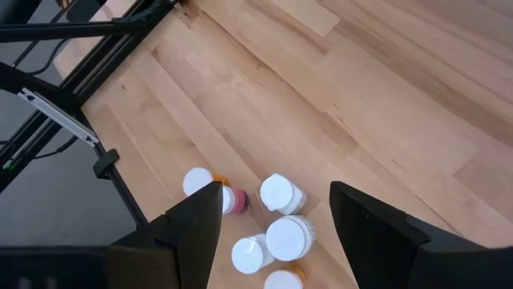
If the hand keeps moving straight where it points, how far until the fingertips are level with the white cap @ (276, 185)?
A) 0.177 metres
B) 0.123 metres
A) 0.177 metres
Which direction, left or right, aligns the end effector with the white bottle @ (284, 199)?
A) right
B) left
A) right
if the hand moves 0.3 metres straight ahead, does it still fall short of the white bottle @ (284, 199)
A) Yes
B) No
B) No
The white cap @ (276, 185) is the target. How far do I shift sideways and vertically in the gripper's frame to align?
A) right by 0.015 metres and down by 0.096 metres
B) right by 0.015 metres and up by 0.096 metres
A) right by 0.015 metres and down by 0.096 metres
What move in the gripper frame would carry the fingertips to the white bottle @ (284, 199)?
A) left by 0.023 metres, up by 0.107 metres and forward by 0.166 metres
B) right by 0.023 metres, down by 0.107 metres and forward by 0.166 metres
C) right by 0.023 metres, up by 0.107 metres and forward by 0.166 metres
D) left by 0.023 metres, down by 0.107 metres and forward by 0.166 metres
B) right by 0.023 metres, down by 0.107 metres and forward by 0.166 metres
